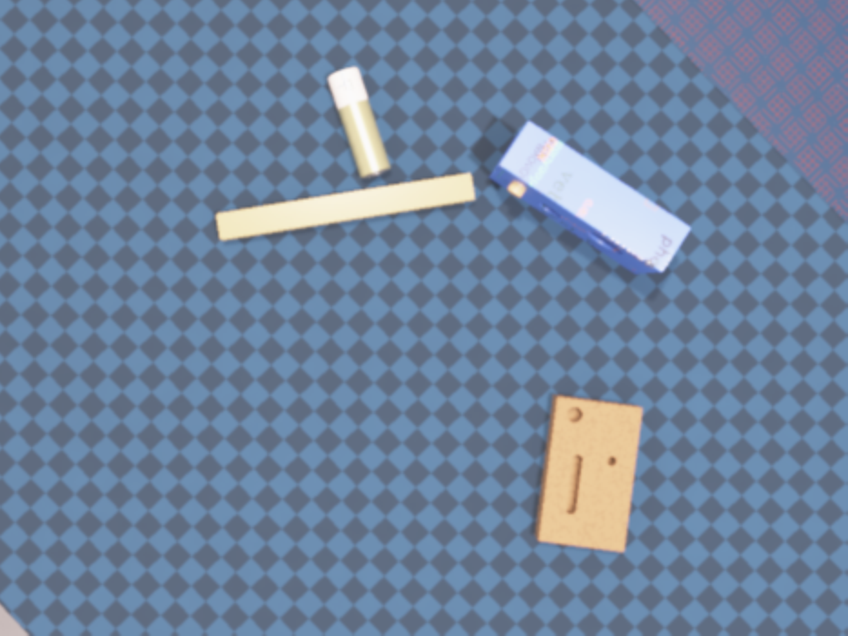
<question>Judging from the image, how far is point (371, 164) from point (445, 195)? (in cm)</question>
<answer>About 5.4 cm.</answer>
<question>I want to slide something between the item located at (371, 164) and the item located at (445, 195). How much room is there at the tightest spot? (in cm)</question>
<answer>About 0.9 cm.</answer>
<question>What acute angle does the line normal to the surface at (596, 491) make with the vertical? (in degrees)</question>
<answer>About 0°.</answer>
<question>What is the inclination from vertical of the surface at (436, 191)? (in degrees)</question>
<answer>About 90°.</answer>
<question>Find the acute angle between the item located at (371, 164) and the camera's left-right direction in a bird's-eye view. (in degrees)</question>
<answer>About 72°.</answer>
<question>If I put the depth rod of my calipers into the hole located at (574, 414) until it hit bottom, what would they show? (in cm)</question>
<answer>About 1.1 cm.</answer>
